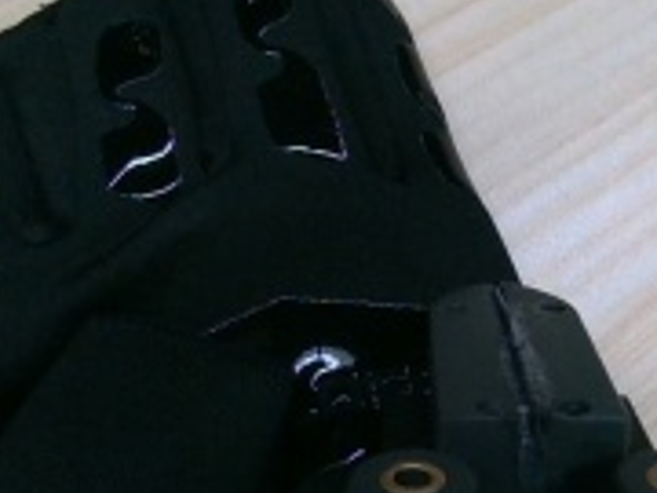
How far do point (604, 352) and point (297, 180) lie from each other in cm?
5.3

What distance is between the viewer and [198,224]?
0.381 ft

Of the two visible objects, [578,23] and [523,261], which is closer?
[523,261]

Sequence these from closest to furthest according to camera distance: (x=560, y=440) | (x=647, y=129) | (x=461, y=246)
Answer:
1. (x=560, y=440)
2. (x=461, y=246)
3. (x=647, y=129)

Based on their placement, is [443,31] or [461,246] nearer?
[461,246]

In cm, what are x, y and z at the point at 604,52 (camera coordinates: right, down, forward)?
(5.1, -3.6, 14.3)

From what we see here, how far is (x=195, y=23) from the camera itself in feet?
0.436

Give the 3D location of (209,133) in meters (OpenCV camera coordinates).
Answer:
(-0.017, -0.017, 0.124)

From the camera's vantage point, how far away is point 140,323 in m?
0.090

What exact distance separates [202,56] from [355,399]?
6.5 cm

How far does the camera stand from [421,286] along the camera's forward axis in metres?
0.097

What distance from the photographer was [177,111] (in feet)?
0.411

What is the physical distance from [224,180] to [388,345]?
39 millimetres

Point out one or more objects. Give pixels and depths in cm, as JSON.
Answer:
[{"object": "black glove", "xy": [111, 228], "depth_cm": 11.7}]

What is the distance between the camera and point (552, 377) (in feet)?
0.255

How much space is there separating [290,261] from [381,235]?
13mm

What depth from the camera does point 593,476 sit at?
0.072m

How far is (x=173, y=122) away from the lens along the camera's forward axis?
0.408 ft
